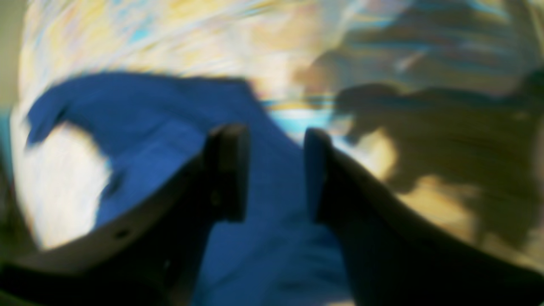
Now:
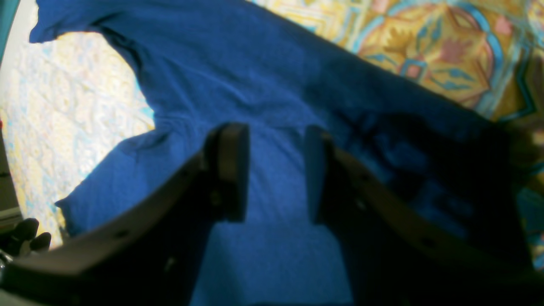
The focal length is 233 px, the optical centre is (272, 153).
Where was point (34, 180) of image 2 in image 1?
hidden
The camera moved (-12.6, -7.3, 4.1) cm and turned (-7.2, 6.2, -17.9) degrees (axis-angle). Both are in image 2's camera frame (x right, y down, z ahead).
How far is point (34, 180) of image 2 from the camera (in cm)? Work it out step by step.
Match in image 1: hidden, so can't triangulate
Depth ≈ 63.3 cm
